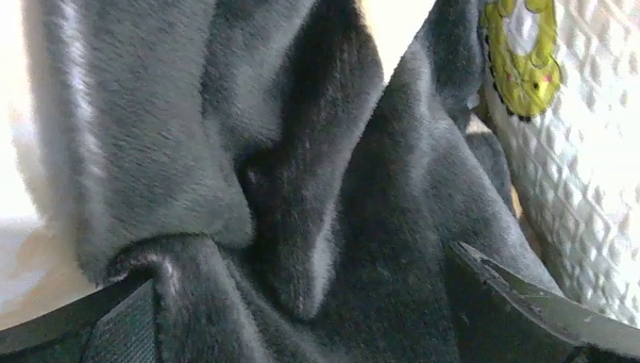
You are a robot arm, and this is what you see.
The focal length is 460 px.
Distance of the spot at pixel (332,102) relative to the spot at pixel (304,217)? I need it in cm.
3.2 centimetres
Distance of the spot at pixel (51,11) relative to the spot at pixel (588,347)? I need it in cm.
11.2 centimetres
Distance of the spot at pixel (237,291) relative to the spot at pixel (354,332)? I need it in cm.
3.9 centimetres
